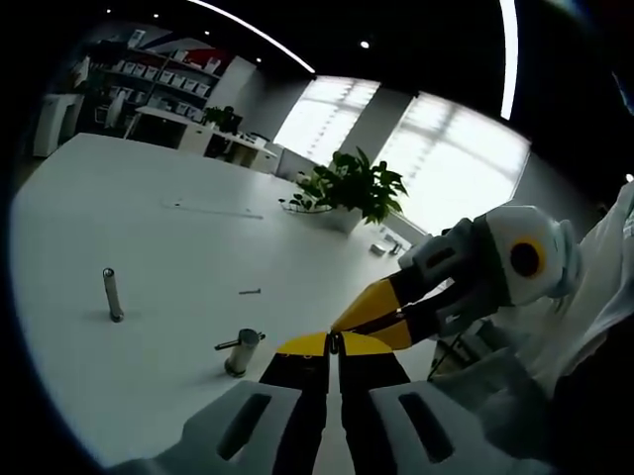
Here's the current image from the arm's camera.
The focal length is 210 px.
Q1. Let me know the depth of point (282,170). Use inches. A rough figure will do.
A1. around 63 inches

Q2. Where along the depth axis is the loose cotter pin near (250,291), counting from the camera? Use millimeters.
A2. around 300 millimeters

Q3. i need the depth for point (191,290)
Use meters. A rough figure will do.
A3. around 0.23 meters

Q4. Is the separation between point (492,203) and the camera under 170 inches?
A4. yes

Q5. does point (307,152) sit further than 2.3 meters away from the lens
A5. yes

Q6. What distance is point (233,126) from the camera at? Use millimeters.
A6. around 2933 millimeters

